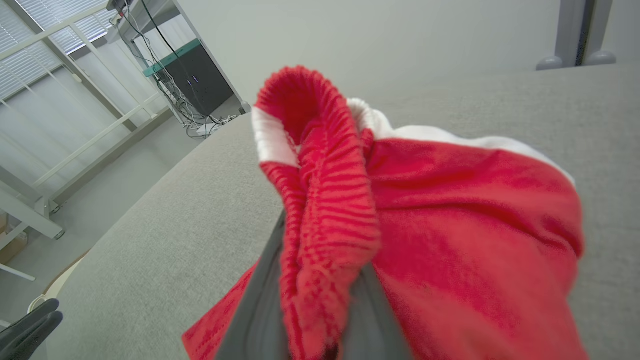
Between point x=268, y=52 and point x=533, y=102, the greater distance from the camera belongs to point x=268, y=52.
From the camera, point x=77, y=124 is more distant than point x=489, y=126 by 153.3 cm.
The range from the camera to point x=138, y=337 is 19.7 cm.
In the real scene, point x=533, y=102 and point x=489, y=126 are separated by 5.1 cm, point to point.
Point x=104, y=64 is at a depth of 178.7 cm.
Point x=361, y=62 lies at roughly 62.3 cm from the camera.
